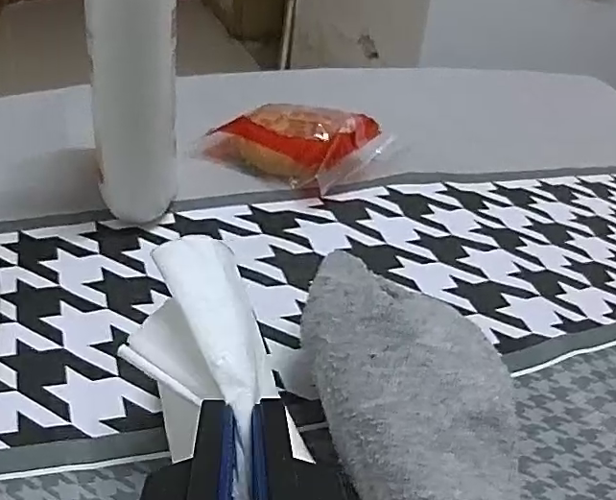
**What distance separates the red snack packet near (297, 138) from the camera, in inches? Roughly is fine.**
About 12 inches

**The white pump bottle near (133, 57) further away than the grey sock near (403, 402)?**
Yes

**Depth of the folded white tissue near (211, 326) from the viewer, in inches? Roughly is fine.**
About 5 inches

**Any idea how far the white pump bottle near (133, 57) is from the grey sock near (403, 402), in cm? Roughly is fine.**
About 16 centimeters

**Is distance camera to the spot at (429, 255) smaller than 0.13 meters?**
No

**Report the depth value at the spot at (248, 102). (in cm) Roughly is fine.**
About 37 centimeters

